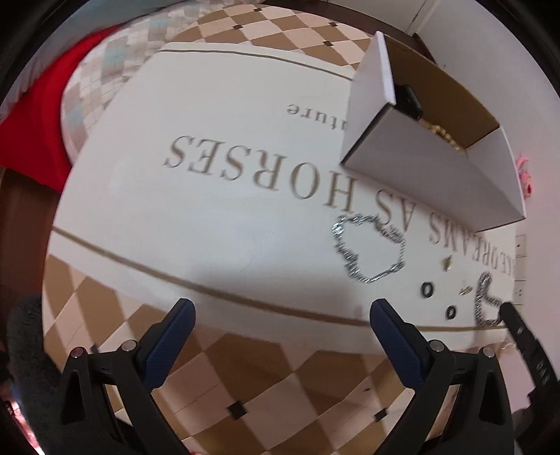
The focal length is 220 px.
Euclidean distance the open white cardboard box at [420, 168] to the checkered table at [280, 377] ... 16.9 cm.
farther item, the checkered table at [280, 377] vs the spot at [379, 77] ... The checkered table at [280, 377].
distance from the spot at [198, 366] to the spot at [402, 245] ... 17.1 cm.
the open white cardboard box at [420, 168] depth estimate ... 11.8 cm.
depth at the spot at [300, 123] ... 15.3 cm.
front-most of the spot at [376, 208], the spot at [198, 366] ... The spot at [198, 366].
camera proximity the spot at [299, 82] vs the spot at [424, 180] ... The spot at [424, 180].
